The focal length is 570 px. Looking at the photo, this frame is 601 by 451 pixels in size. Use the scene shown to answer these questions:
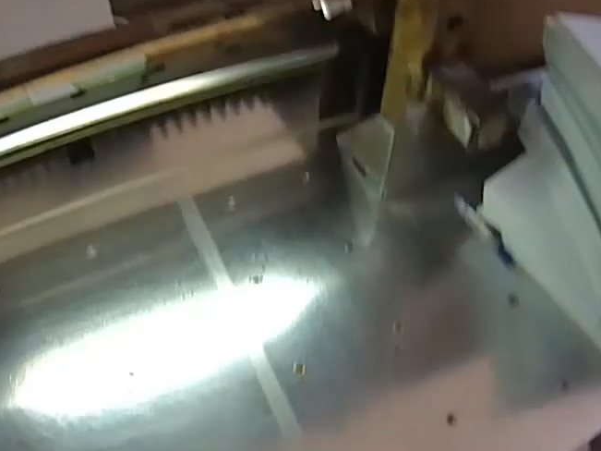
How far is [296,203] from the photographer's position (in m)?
0.82

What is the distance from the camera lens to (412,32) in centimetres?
68.8

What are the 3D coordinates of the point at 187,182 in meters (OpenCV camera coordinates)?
(-0.208, -0.081, 1.048)

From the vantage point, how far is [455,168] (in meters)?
0.75

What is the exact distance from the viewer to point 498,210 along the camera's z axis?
770 millimetres

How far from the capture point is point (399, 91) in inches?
29.62

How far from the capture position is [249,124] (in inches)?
42.38

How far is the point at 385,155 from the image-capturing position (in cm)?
76.7

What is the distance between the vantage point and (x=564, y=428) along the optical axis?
0.62 meters

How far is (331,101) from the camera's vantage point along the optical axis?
0.89 meters
